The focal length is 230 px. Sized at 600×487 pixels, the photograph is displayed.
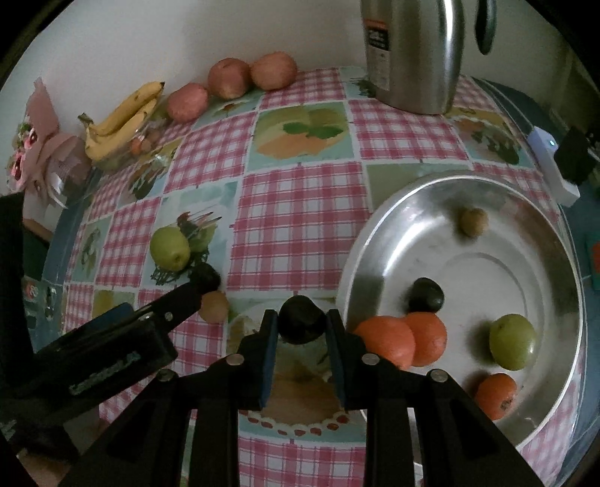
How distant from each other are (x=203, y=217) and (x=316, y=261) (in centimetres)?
12.9

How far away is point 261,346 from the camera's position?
3.48 inches

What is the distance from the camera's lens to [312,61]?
0.28 m

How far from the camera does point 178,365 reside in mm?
172

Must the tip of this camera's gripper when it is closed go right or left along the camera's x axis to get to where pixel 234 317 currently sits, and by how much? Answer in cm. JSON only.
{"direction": "left", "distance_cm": 5.3}

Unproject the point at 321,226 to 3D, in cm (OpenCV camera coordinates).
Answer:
(1.9, -2.5, 18.7)

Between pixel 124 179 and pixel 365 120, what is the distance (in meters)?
0.39

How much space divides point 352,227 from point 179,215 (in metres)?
0.19

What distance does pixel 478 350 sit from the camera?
0.407 feet

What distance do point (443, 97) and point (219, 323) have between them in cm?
34.6

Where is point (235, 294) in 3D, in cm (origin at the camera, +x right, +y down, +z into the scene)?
(-5.3, 3.0, 18.4)

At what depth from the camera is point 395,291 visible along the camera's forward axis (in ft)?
0.51

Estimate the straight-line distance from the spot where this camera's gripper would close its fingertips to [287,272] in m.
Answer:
0.06

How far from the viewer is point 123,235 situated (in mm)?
252

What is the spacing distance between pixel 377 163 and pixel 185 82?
391 millimetres

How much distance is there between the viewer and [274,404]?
0.15 metres

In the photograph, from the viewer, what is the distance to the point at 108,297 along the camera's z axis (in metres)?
0.22

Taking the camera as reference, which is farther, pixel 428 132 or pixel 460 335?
pixel 428 132

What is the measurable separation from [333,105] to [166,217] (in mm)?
247

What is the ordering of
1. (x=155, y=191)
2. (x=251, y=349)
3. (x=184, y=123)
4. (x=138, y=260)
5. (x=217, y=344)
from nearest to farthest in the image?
1. (x=251, y=349)
2. (x=217, y=344)
3. (x=138, y=260)
4. (x=155, y=191)
5. (x=184, y=123)

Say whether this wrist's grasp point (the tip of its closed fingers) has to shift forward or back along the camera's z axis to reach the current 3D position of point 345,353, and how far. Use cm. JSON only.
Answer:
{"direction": "back", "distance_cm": 4.6}

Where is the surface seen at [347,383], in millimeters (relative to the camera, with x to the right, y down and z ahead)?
(17, 44, 70)

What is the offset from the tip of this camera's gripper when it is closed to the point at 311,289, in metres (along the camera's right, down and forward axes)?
(0.008, -0.012, 0.042)

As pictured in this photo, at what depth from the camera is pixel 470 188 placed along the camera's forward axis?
143 millimetres

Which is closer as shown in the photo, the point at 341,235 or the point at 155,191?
the point at 341,235

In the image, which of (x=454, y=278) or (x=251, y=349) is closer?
(x=251, y=349)

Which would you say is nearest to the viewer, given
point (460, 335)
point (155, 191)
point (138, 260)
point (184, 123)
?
point (460, 335)
